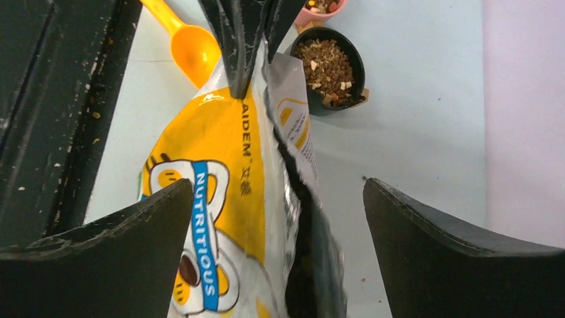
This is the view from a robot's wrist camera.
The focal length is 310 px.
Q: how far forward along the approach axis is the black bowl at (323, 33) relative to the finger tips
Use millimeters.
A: 344 mm.
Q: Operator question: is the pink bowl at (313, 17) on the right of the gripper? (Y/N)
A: Y.
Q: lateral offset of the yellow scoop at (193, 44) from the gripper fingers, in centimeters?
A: Left 11.0 cm.
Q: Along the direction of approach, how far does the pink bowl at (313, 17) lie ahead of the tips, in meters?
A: 0.354 m.
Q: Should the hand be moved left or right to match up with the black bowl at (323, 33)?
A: Right.
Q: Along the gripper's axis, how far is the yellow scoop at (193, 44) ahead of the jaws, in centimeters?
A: 27.0 cm.
